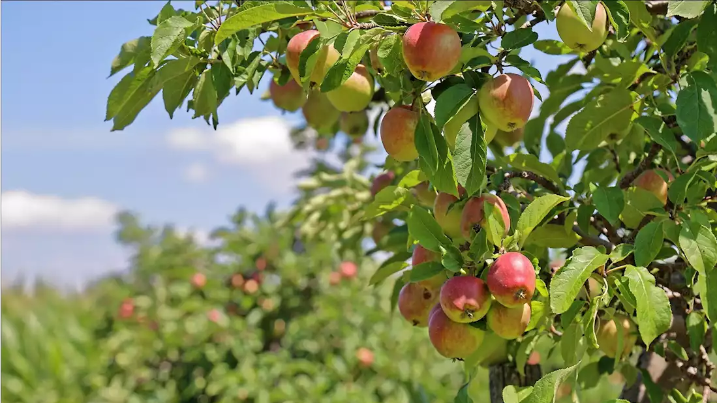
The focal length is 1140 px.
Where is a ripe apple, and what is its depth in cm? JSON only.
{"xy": [431, 50], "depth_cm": 135.7}
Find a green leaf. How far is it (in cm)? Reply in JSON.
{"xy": [545, 402], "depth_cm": 142.1}
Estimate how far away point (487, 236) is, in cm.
148.9
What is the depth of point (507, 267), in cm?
142.7
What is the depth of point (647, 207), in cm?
156.4
